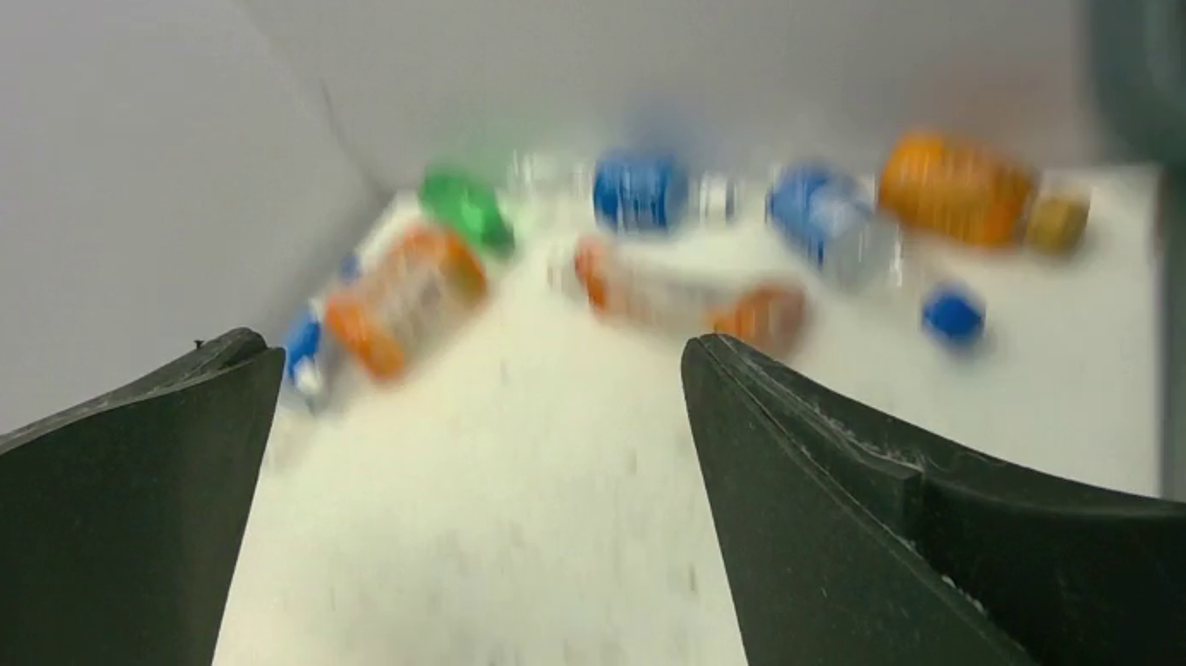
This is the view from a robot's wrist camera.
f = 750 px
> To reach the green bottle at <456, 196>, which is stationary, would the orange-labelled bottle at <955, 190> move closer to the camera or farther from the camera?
farther
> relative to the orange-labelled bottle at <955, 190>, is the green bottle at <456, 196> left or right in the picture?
left
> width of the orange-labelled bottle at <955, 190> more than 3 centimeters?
yes
